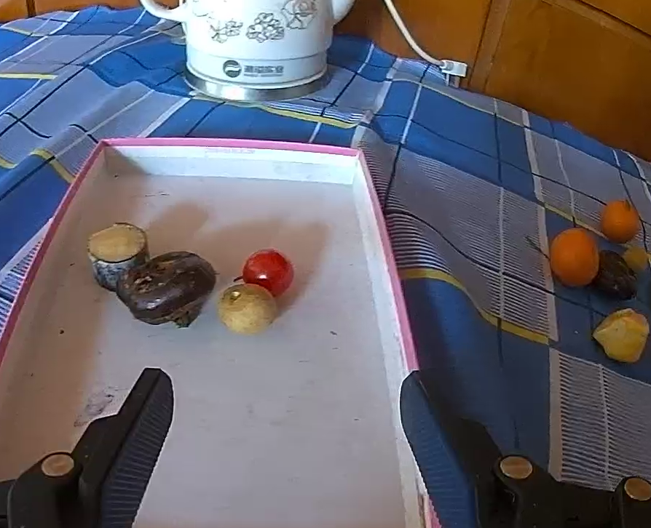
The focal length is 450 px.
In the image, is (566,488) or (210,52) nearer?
(566,488)

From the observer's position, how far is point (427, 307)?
24.1cm

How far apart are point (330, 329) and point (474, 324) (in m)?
0.079

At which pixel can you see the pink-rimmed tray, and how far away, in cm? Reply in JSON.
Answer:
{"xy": [383, 262], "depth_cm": 24.0}

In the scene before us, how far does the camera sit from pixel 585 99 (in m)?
0.502

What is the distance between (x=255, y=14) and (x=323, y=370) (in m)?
0.308

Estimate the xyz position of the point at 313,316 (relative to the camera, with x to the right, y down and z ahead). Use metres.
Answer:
(-0.006, 0.028, 0.239)

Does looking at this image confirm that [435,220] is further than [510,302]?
Yes

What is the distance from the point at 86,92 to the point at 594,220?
1.667 feet

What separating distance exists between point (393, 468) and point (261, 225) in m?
0.167

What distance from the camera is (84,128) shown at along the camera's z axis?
32.0cm

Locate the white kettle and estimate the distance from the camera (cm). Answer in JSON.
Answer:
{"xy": [253, 1], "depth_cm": 34.1}

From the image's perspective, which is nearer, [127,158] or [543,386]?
[543,386]

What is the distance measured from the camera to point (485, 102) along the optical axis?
498 mm

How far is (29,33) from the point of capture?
52.1cm

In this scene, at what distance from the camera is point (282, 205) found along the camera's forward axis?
297 millimetres

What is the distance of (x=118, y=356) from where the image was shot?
0.662 ft

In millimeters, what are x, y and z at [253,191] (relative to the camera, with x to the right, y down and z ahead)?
(-50, -50, 304)

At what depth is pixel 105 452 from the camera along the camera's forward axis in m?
0.074
